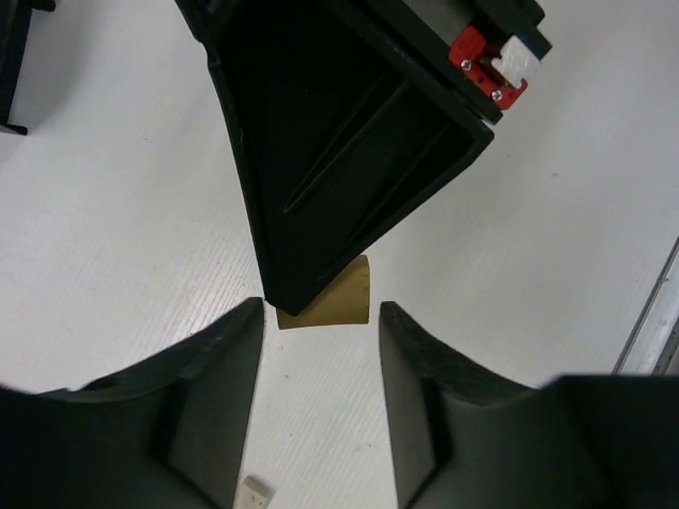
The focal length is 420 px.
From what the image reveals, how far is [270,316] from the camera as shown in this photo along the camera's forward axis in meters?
0.291

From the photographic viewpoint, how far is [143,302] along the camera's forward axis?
296 millimetres

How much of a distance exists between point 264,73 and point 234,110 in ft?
0.035

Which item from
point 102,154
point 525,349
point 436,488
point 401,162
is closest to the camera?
point 436,488

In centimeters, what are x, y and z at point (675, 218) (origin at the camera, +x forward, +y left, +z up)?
(28.1, -23.3, 2.9)

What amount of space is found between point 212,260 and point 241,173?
0.204 metres

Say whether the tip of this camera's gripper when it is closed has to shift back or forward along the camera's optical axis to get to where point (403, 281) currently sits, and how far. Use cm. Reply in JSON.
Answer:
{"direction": "forward", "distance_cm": 13.8}

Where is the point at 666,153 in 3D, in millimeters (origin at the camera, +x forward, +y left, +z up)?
(284, -230, 75)

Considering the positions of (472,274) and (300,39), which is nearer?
(300,39)

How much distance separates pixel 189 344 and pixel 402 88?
78 mm

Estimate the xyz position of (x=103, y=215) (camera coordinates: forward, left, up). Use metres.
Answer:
(0.302, 0.170, 0.033)

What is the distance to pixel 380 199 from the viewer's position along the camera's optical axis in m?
0.112

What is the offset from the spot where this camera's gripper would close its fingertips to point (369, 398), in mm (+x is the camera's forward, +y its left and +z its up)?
(135, -29, -77)

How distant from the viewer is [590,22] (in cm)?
29.2

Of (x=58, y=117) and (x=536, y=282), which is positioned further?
(x=58, y=117)

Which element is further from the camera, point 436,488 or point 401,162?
point 401,162

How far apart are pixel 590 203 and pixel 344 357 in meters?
0.201

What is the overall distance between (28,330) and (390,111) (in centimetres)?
32.3

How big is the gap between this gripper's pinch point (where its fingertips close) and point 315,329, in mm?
143

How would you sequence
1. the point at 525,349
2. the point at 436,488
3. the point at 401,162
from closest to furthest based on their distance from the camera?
the point at 436,488 < the point at 401,162 < the point at 525,349

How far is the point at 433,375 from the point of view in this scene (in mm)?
80

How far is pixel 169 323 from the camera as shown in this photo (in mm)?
294

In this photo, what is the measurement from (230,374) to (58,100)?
313 mm

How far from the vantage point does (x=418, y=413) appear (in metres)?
0.080

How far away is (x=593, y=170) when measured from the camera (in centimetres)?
28.6

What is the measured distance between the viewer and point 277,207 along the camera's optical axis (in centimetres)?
11.1

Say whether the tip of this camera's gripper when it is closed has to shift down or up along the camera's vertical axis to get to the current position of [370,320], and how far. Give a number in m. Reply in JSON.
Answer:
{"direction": "down", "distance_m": 0.024}
